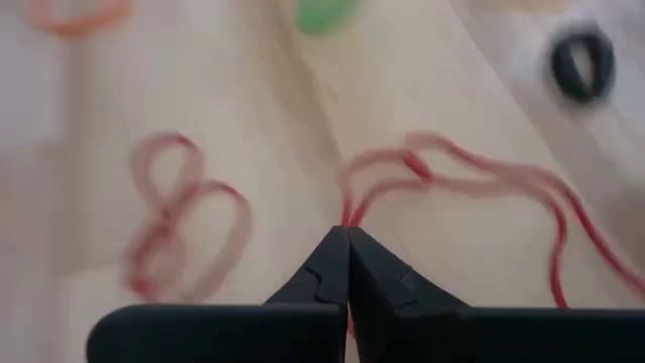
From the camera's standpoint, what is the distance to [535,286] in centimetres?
14.2

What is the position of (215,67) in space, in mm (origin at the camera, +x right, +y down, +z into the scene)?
(-64, -71, 196)

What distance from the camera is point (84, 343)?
0.427 ft

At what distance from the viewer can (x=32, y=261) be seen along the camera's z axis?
0.474 ft

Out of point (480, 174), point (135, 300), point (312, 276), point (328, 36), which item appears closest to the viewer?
point (312, 276)

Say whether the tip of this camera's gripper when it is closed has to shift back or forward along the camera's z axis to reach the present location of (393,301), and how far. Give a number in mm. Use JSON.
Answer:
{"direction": "back", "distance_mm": 49}

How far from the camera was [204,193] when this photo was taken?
0.160m

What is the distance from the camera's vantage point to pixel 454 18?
218 mm

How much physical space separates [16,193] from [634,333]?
0.728 feet

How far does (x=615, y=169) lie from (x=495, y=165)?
0.205 ft

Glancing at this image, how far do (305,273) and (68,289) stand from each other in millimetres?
128

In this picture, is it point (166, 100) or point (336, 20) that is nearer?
point (166, 100)

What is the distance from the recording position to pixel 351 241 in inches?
3.66

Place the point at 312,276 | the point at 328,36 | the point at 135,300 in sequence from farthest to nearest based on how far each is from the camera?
the point at 328,36
the point at 135,300
the point at 312,276

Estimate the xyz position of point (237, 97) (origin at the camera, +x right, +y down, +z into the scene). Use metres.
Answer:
(-0.048, -0.050, 0.187)

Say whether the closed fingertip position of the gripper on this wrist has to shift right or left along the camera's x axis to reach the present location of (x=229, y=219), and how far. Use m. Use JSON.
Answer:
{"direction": "left", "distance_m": 0.054}

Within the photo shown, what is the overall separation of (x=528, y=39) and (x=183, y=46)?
222 millimetres

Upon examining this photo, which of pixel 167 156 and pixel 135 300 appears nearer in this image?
pixel 135 300

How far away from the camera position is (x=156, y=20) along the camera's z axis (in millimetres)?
214

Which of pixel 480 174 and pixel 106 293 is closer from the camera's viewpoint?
pixel 106 293

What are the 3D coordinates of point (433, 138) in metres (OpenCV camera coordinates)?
(0.061, -0.025, 0.175)

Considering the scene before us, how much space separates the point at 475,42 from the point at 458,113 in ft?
0.201

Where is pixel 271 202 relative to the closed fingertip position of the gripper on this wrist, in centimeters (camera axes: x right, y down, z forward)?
(-3.4, -1.0, 4.9)

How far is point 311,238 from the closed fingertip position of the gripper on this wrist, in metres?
0.044

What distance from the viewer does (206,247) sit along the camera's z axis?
0.485 feet

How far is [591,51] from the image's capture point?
7.87 inches

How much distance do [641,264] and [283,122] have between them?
0.182 metres
